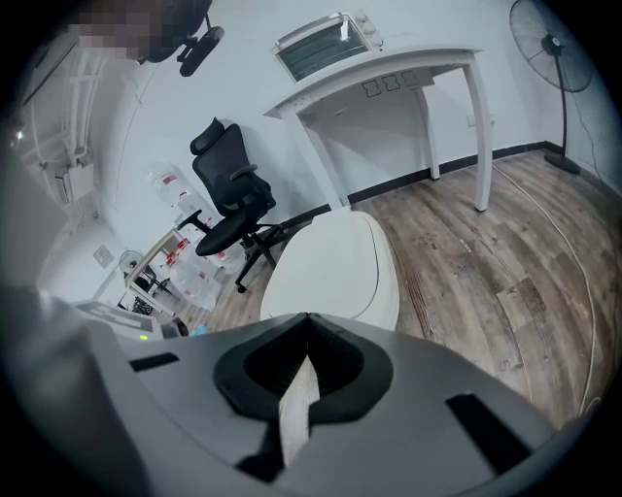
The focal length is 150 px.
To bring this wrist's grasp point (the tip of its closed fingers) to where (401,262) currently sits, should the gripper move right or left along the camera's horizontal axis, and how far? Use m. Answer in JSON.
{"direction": "right", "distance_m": 0.422}

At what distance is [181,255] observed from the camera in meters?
1.27

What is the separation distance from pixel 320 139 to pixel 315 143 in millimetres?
43

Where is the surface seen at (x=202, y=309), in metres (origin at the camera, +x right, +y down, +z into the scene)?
(-1.020, 0.633, 1.147)

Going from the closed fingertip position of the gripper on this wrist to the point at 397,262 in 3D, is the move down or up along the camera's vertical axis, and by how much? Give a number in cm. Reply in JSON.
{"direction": "down", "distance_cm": 3.7}

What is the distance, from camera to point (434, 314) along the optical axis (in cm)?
38.6

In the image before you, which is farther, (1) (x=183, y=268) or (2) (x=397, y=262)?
(1) (x=183, y=268)

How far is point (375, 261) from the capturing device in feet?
0.66

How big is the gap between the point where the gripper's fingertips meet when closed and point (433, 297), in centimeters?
57.8

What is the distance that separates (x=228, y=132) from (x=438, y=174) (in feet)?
5.16

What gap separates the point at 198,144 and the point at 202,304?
1.33 meters

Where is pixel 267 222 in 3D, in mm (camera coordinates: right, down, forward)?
(-417, -200, 1418)

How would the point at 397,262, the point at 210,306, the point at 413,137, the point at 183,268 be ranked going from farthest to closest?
1. the point at 210,306
2. the point at 183,268
3. the point at 413,137
4. the point at 397,262

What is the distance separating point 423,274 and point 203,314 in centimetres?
161.9

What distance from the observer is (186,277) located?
3.151 feet

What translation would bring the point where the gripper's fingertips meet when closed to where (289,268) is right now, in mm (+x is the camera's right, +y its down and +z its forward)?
(-33, -4, 173)

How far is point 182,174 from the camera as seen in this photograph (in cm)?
114.4

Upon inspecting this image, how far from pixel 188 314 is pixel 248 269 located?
1.06 meters

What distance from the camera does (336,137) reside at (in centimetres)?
87.2

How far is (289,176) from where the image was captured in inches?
43.35

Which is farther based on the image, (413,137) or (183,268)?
(183,268)

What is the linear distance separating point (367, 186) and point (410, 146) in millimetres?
445

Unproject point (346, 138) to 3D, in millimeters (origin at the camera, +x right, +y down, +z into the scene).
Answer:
(252, -719, 868)

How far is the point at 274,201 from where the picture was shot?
2.892 feet

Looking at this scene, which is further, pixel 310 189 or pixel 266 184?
pixel 310 189

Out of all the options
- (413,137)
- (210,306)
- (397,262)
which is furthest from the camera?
(210,306)

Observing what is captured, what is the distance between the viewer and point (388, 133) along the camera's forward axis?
0.79 m
